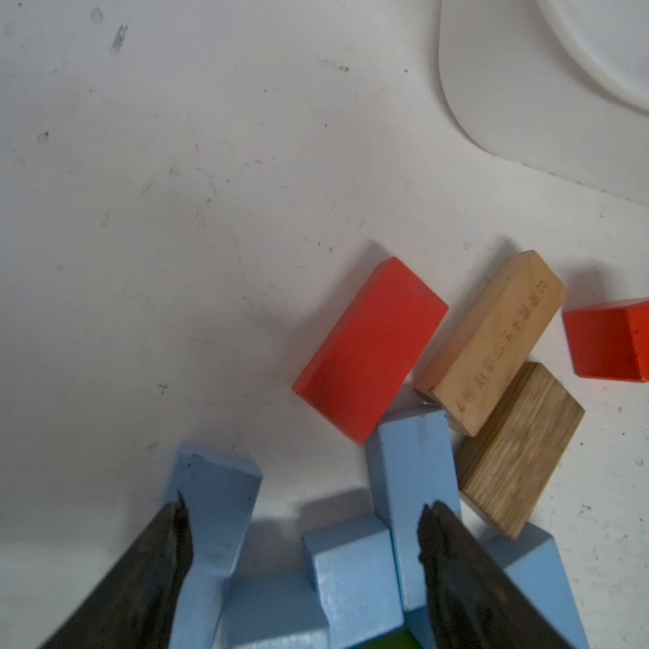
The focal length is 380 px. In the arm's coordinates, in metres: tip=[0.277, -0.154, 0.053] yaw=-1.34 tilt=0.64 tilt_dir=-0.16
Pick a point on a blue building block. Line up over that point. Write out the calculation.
Blue building block: pixel (271, 617)
Going straight down, the gripper lands at: (267, 466)
Offset right in the image ~ 0.000 m
Offset up in the image ~ -0.041 m
Image right, in the arm's axes = (cos(yaw), sin(yaw)) = (cos(-1.34), sin(-1.34)) = (0.229, -0.973)
Image up, in the arm's axes = (-sin(yaw), cos(yaw)) = (0.973, 0.229)
Move = offset right * image right + offset up * image up = 0.000 * (0.229, -0.973) + (-0.041) * (0.973, 0.229) = (-0.040, -0.009) m
Goal = tip + move = (0.277, -0.154) + (-0.040, -0.009) = (0.237, -0.163) m
Distance to move = sqrt((-0.040)**2 + (-0.009)**2) = 0.041 m
Lined up to begin with (within 0.02 m)? 0.041 >= 0.02, so no
